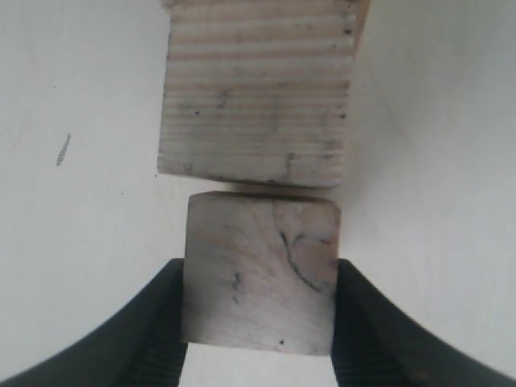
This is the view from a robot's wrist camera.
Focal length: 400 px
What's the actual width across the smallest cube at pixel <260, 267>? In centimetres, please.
Probably around 3.7 cm.

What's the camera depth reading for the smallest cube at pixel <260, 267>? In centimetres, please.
It's about 9.5 cm away.

